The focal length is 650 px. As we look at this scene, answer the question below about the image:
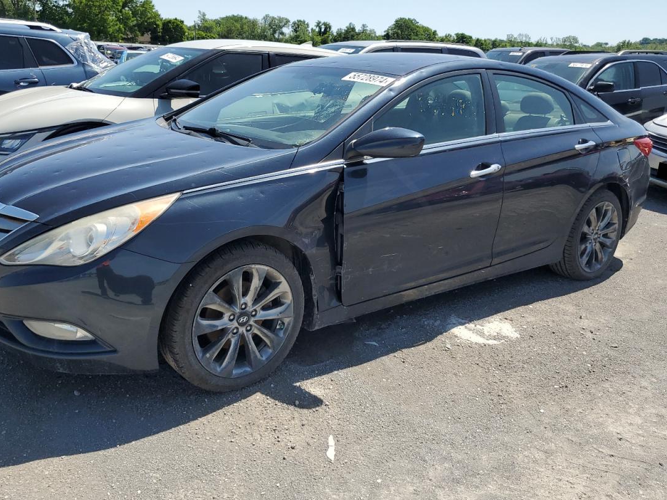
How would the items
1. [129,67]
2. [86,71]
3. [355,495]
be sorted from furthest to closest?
[86,71] > [129,67] > [355,495]

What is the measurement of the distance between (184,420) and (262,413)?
36cm

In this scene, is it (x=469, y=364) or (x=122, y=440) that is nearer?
(x=122, y=440)

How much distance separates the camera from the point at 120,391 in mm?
3135

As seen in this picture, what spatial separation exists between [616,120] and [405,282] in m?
2.50

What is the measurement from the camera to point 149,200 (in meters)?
2.85

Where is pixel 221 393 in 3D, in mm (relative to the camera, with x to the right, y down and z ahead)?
(-551, 708, 3180)

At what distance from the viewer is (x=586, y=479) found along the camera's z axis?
2.76 m

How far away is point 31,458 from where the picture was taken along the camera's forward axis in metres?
2.61

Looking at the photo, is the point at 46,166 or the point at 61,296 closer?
the point at 61,296

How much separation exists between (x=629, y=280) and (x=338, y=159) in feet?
10.0

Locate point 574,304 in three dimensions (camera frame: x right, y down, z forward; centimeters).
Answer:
(171, 38, 465)

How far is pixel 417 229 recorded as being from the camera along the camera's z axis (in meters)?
3.65

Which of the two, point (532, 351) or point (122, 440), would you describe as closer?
point (122, 440)

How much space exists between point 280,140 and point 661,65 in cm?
966

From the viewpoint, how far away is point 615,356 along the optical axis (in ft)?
12.8

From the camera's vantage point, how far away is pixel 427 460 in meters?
2.80

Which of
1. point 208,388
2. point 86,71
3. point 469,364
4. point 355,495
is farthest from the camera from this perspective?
point 86,71

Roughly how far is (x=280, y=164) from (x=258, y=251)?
47 cm

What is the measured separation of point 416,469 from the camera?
274 cm

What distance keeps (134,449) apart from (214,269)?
839 mm

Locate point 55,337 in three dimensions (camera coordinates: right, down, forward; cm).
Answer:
(-122, 38, 280)

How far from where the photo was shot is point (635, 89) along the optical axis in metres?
10.3
